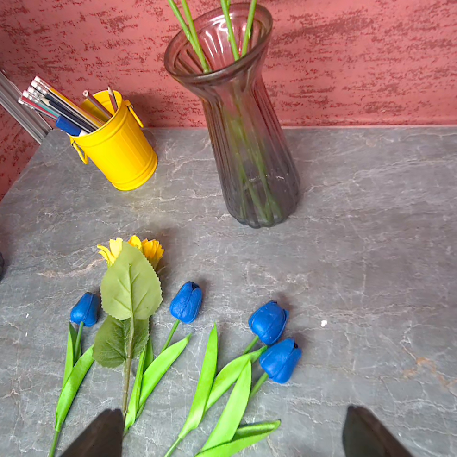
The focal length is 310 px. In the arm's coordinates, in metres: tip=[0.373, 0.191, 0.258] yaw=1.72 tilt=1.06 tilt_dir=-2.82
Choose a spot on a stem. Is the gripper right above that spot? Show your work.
Stem: at (180, 438)
Spot straight below the gripper: (307, 455)
Gap right in the image ≈ -0.125 m
Gap up in the image ≈ 0.013 m
Image right, in the arm's axes = (cos(yaw), sin(yaw)) = (cos(1.72), sin(1.72)) = (-0.149, 0.989)
Image up, in the arm's axes = (-sin(yaw), cos(yaw)) = (-0.989, -0.149)
Move = gap right · image right + gap up · image up = -0.125 · (-0.149, 0.989) + 0.013 · (-0.989, -0.149) = (0.006, -0.126) m
Goal = tip + move = (0.373, 0.191) + (0.006, -0.126) = (0.379, 0.065) m
Length of the move = √(0.006² + (-0.126)²) = 0.126 m
Lined up (within 0.02 m)? 0.126 ≥ 0.02, so no
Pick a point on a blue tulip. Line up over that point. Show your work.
Blue tulip: at (186, 303)
Spot straight below the gripper: (307, 455)
Gap right in the image ≈ -0.117 m
Gap up in the image ≈ 0.140 m
Image right, in the arm's axes = (cos(yaw), sin(yaw)) = (cos(1.72), sin(1.72)) = (-0.149, 0.989)
Image up, in the arm's axes = (-sin(yaw), cos(yaw)) = (-0.989, -0.149)
Move = gap right · image right + gap up · image up = -0.117 · (-0.149, 0.989) + 0.140 · (-0.989, -0.149) = (-0.121, -0.137) m
Goal = tip + move = (0.373, 0.191) + (-0.121, -0.137) = (0.252, 0.054) m
Length of the move = √((-0.121)² + (-0.137)²) = 0.183 m
Lined up to begin with (within 0.02 m)? 0.183 ≥ 0.02, so no
